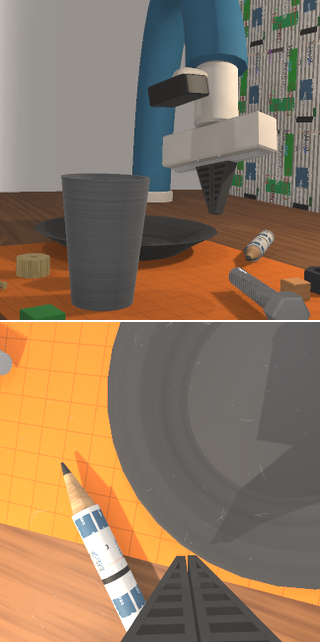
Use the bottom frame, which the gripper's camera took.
To line the tool tip up with the plate @ (257, 442), do you move up or down in the image? up
Quick sanity check: is the marker @ (104, 551) closer than 10 centimetres to the end effector tips? True or false? True.
Need the left-right offset of the plate @ (257, 442) wrt the fingertips. In cm, please. Round it. Positive means left. -4
How far does the hand need to go straight ahead to be even with the plate @ (257, 442), in cm? Round it. 4
